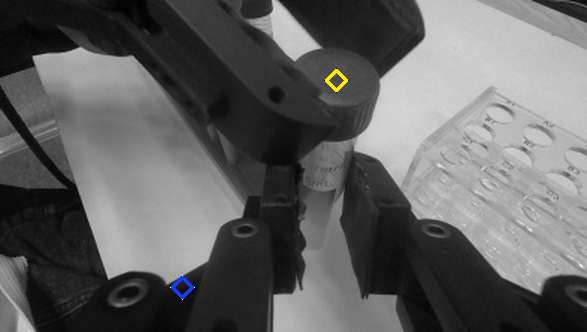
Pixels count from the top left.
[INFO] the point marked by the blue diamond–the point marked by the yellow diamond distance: 51 mm
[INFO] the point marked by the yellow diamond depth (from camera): 59 mm
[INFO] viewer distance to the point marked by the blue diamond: 66 mm
